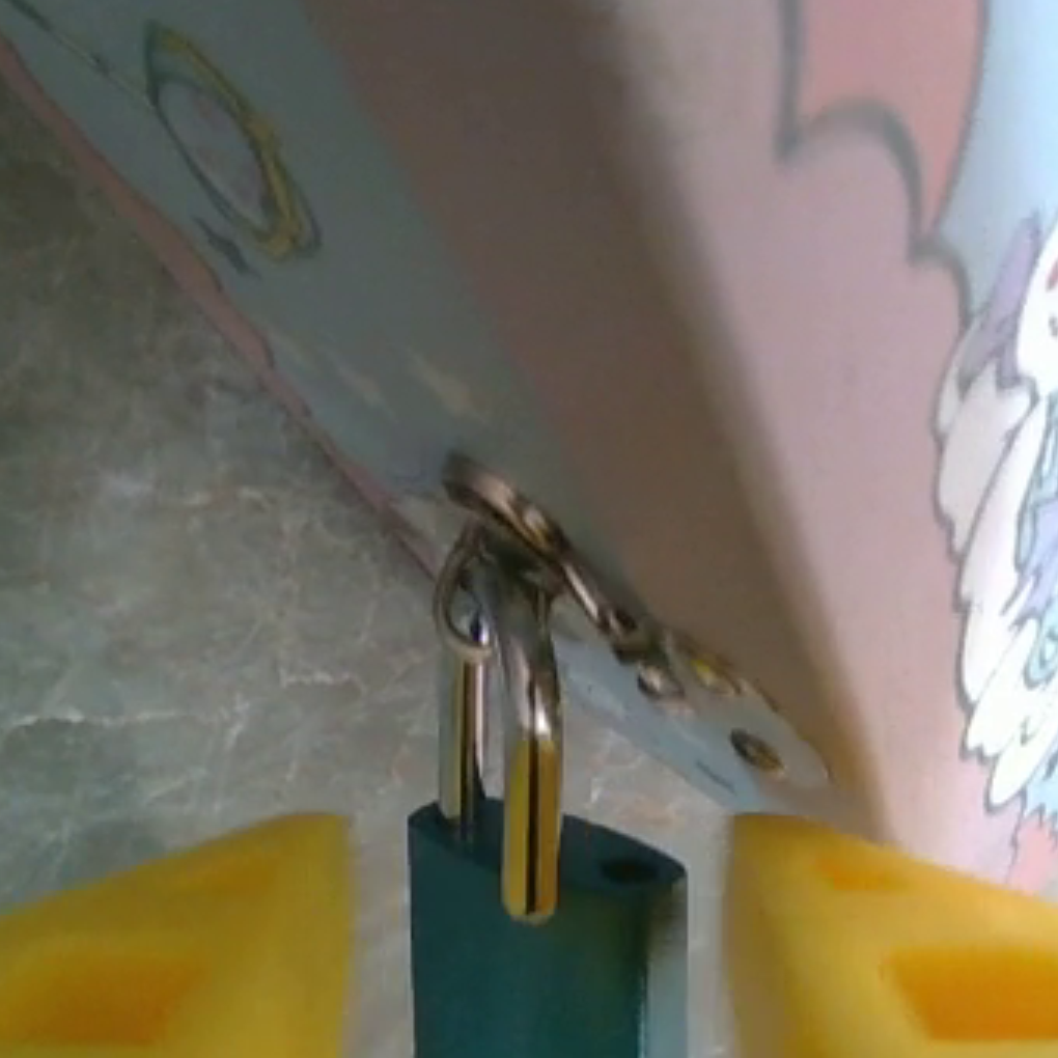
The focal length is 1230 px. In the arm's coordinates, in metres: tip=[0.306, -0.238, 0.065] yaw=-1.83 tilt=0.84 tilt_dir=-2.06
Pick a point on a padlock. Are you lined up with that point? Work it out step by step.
Padlock: pixel (546, 913)
Where the gripper would land, going straight down: (535, 872)
Error right in the picture ~ 0.000 m
Error up in the picture ~ -0.003 m
Picture right, in the arm's axes = (cos(yaw), sin(yaw)) = (cos(-1.83), sin(-1.83)) = (-0.256, -0.967)
Picture up, in the arm's axes = (-sin(yaw), cos(yaw)) = (0.967, -0.256)
Move = error right * picture right + error up * picture up = 0.000 * (-0.256, -0.967) + (-0.003) * (0.967, -0.256) = (-0.003, 0.001) m
Goal = tip + move = (0.306, -0.238) + (-0.003, 0.001) = (0.303, -0.237) m
Distance to move = sqrt((-0.003)**2 + 0.001**2) = 0.003 m
Lined up (within 0.02 m)? 0.003 < 0.02, so yes
